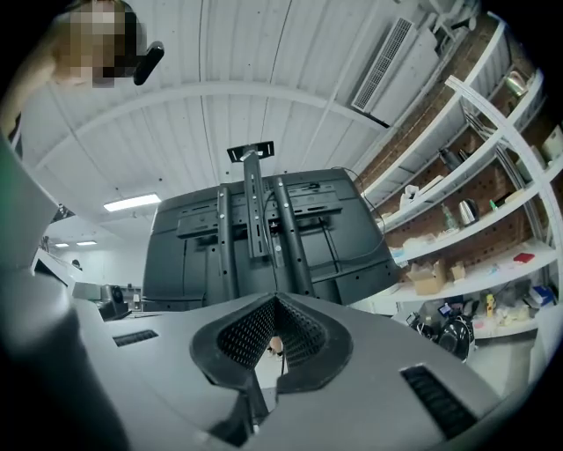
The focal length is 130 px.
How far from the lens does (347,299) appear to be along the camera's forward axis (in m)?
0.393

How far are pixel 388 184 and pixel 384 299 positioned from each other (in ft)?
4.570

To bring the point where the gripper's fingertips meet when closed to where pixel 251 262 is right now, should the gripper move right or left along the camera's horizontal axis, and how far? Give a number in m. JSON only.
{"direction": "left", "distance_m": 0.089}

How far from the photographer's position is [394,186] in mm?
1431

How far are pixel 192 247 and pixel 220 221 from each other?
0.237 meters

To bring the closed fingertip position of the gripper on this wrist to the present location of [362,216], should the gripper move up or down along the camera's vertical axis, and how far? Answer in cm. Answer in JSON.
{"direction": "up", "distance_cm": 10.8}

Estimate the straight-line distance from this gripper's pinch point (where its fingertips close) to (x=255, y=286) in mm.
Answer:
352

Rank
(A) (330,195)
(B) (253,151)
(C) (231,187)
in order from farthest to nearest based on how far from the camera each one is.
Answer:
(C) (231,187), (B) (253,151), (A) (330,195)

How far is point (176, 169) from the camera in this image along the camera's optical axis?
172.0cm

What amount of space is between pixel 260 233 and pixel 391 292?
1.759 meters

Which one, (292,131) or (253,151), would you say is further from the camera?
(292,131)

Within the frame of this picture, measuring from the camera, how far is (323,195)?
1.694ft

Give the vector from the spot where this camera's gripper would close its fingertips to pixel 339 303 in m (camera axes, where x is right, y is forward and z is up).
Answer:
(0.211, 0.287, -0.201)

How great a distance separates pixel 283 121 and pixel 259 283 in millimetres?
1866

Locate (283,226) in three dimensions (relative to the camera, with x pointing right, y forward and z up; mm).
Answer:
(17, 425, 3)

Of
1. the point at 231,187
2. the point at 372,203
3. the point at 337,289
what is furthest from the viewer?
the point at 372,203

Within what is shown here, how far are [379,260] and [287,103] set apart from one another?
180.5cm

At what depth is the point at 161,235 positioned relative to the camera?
571 millimetres

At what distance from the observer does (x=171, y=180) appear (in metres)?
1.860

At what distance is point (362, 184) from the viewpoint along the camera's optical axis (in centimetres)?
214.3

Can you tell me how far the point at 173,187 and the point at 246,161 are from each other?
2282 mm

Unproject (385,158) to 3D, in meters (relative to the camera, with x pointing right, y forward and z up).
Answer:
(1.656, 1.606, 1.076)

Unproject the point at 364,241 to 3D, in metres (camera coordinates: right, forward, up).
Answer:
(0.364, 0.508, -0.059)

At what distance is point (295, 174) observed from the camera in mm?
727

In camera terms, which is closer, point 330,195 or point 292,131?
point 330,195

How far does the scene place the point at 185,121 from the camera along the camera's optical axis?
1149 mm

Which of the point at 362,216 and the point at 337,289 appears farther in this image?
the point at 362,216
